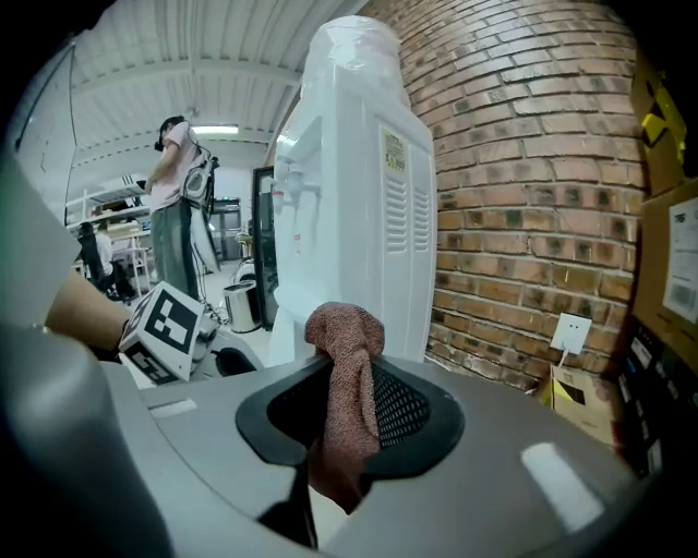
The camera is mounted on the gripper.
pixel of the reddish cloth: (346, 328)
